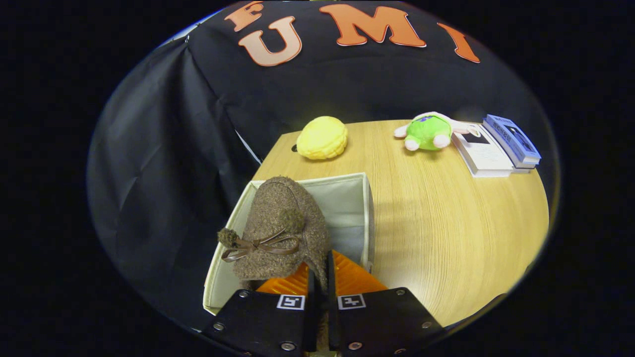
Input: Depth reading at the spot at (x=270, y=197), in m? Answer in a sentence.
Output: It's 0.150 meters away.
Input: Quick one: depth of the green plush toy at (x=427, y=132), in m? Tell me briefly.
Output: Depth: 0.319 meters.
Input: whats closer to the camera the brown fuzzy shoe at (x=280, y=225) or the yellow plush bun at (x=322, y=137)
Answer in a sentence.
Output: I'd say the brown fuzzy shoe.
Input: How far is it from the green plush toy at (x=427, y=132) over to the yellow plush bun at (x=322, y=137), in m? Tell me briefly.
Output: 0.282 meters
